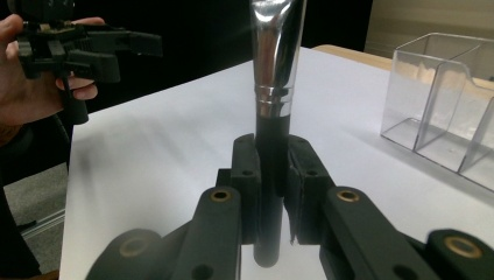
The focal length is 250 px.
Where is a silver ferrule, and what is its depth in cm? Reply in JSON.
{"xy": [276, 14], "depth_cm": 6.5}
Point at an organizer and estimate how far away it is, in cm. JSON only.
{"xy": [438, 117], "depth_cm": 22.3}
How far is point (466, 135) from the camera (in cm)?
20.9
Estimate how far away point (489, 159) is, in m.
0.20
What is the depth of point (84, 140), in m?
0.39
